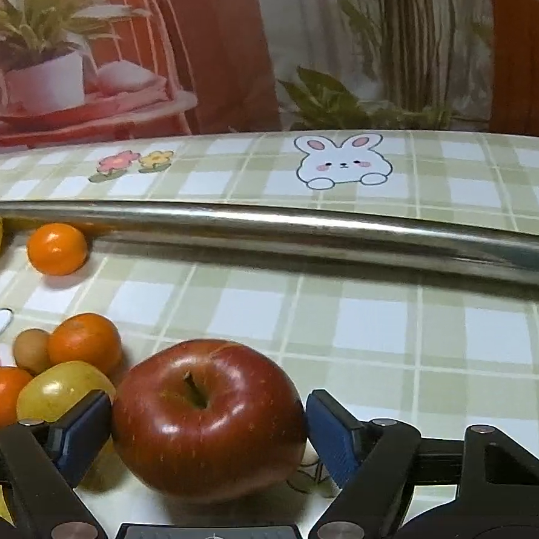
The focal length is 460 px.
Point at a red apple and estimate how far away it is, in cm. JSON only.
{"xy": [209, 417], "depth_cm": 12.0}
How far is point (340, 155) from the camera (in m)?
0.330
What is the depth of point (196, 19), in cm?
49.1
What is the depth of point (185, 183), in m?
0.346
